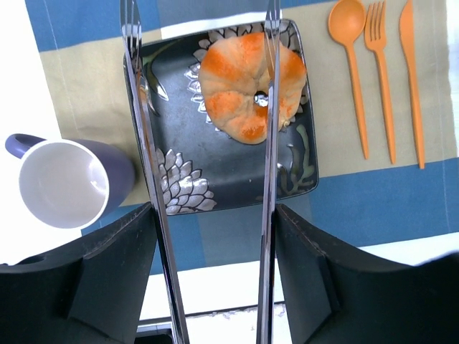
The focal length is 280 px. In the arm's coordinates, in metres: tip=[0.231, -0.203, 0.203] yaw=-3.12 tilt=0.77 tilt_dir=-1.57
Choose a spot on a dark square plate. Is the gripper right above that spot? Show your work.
Dark square plate: pixel (229, 190)
Going straight down, the gripper lands at: (218, 172)
Offset right in the image ≈ 0.013 m
Offset up in the image ≈ -0.020 m
Image right, in the arm's axes = (cos(yaw), sin(yaw)) = (cos(-3.12), sin(-3.12)) = (-1.000, -0.022)
Image up, in the arm's axes = (-sin(yaw), cos(yaw)) = (0.022, -1.000)
Move = offset right × image right + offset up × image up = 0.013 × (-1.000, -0.022) + (-0.020) × (0.022, -1.000) = (-0.013, 0.020) m
Goal = tip + move = (0.231, -0.203) + (-0.013, 0.020) = (0.218, -0.183) m
Length of the move = √((-0.013)² + 0.020²) = 0.024 m
Lined up (within 0.02 m)? 0.024 ≥ 0.02, so no
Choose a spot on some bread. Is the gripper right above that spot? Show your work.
Bread: pixel (247, 86)
Going straight down, the gripper lands at: (218, 172)
Offset right in the image ≈ 0.028 m
Offset up in the image ≈ 0.089 m
Image right, in the arm's axes = (cos(yaw), sin(yaw)) = (cos(-3.12), sin(-3.12)) = (-1.000, -0.022)
Image up, in the arm's axes = (-sin(yaw), cos(yaw)) = (0.022, -1.000)
Move = offset right × image right + offset up × image up = 0.028 × (-1.000, -0.022) + 0.089 × (0.022, -1.000) = (-0.026, -0.090) m
Goal = tip + move = (0.231, -0.203) + (-0.026, -0.090) = (0.205, -0.293) m
Length of the move = √((-0.026)² + (-0.090)²) = 0.094 m
Lined up (within 0.02 m)? 0.094 ≥ 0.02, so no
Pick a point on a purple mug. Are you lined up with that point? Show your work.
Purple mug: pixel (64, 183)
Going straight down, the gripper lands at: (218, 172)
Offset right in the image ≈ -0.159 m
Offset up in the image ≈ -0.008 m
Image right, in the arm's axes = (cos(yaw), sin(yaw)) = (cos(-3.12), sin(-3.12)) = (-1.000, -0.022)
Image up, in the arm's axes = (-sin(yaw), cos(yaw)) = (0.022, -1.000)
Move = offset right × image right + offset up × image up = -0.159 × (-1.000, -0.022) + (-0.008) × (0.022, -1.000) = (0.159, 0.011) m
Goal = tip + move = (0.231, -0.203) + (0.159, 0.011) = (0.390, -0.192) m
Length of the move = √(0.159² + 0.011²) = 0.159 m
Lined up (within 0.02 m)? 0.159 ≥ 0.02, so no
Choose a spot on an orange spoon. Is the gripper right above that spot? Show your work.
Orange spoon: pixel (350, 64)
Going straight down, the gripper lands at: (218, 172)
Offset right in the image ≈ 0.147 m
Offset up in the image ≈ 0.124 m
Image right, in the arm's axes = (cos(yaw), sin(yaw)) = (cos(-3.12), sin(-3.12)) = (-1.000, -0.022)
Image up, in the arm's axes = (-sin(yaw), cos(yaw)) = (0.022, -1.000)
Move = offset right × image right + offset up × image up = 0.147 × (-1.000, -0.022) + 0.124 × (0.022, -1.000) = (-0.144, -0.127) m
Goal = tip + move = (0.231, -0.203) + (-0.144, -0.127) = (0.087, -0.330) m
Length of the move = √((-0.144)² + (-0.127)²) = 0.192 m
Lined up (within 0.02 m)? 0.192 ≥ 0.02, so no
